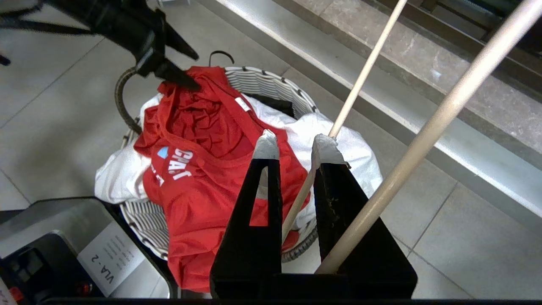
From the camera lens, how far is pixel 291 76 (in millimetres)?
860

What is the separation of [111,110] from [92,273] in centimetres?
53.6

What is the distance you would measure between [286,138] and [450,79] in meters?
0.357

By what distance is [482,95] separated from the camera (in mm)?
512

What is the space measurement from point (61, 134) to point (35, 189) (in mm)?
180

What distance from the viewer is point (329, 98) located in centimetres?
83.2

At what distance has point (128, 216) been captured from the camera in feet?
1.509

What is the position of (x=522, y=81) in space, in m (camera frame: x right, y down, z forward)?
(0.449, -0.127, 0.492)

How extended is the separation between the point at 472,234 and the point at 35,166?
125.6cm

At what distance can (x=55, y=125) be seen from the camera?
34.51 inches

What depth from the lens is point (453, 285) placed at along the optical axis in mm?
669

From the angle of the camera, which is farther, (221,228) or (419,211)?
(419,211)

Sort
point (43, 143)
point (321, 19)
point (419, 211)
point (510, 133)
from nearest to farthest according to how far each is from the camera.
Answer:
point (510, 133) < point (321, 19) < point (419, 211) < point (43, 143)

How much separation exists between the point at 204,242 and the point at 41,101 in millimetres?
891

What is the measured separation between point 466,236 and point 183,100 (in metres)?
0.743

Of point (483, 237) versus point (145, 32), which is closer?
point (145, 32)

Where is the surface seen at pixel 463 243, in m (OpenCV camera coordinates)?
(0.481, 0.229, 0.692)

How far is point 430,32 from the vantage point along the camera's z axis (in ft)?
1.795

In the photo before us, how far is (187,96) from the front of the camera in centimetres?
44.2

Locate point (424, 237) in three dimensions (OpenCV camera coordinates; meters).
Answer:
(0.392, 0.218, 0.707)

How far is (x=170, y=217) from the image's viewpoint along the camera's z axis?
1.379 ft

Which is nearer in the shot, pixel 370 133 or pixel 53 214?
pixel 53 214

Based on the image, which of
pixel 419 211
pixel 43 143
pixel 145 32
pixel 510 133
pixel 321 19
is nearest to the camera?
pixel 145 32
